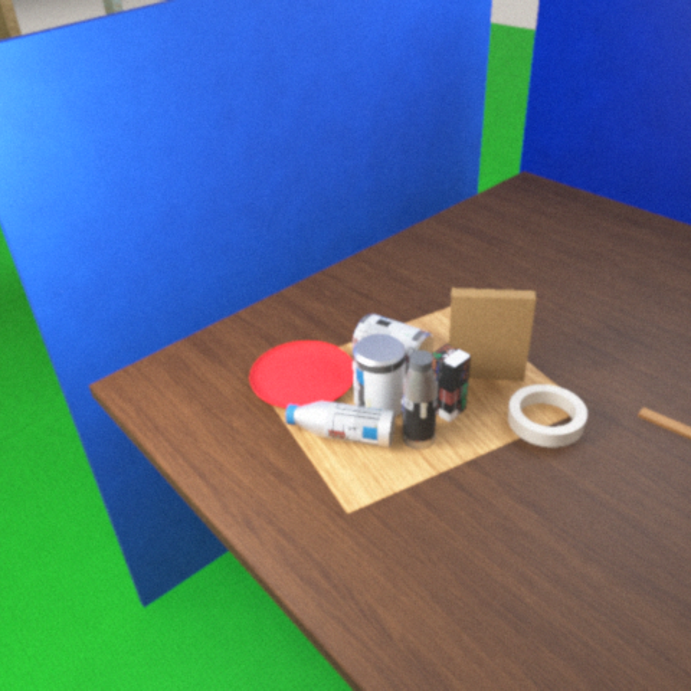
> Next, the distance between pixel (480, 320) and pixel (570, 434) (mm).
201
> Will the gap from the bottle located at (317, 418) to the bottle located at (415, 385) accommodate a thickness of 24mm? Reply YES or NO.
NO.
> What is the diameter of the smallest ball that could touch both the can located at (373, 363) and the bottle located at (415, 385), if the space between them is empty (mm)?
28
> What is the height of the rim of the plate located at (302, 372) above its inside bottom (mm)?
14
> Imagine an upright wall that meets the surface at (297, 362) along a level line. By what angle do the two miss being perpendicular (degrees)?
1
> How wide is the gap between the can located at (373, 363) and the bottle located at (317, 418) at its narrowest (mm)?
10
